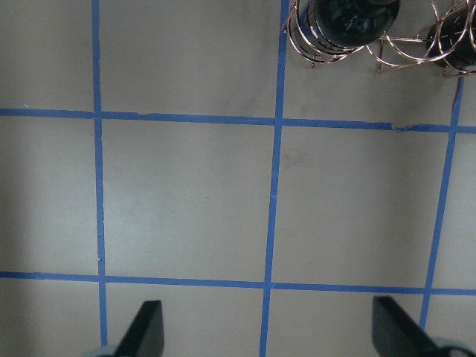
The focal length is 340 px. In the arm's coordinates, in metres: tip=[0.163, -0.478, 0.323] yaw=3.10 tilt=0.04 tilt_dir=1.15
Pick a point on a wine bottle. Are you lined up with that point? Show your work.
Wine bottle: at (349, 22)
Going straight down, the gripper lands at: (252, 190)
Error right in the picture ≈ 0.079 m
Error up in the picture ≈ 0.167 m
Picture right, in the arm's axes = (cos(yaw), sin(yaw)) = (cos(3.10), sin(3.10)) = (-0.999, 0.042)
Picture up, in the arm's axes = (-sin(yaw), cos(yaw)) = (-0.042, -0.999)
Move = error right × picture right + error up × picture up = 0.079 × (-0.999, 0.042) + 0.167 × (-0.042, -0.999) = (-0.086, -0.164) m
Goal = tip + move = (0.163, -0.478) + (-0.086, -0.164) = (0.077, -0.642) m
Length of the move = √((-0.086)² + (-0.164)²) = 0.185 m
Lined up (within 0.02 m)? 0.185 ≥ 0.02, so no
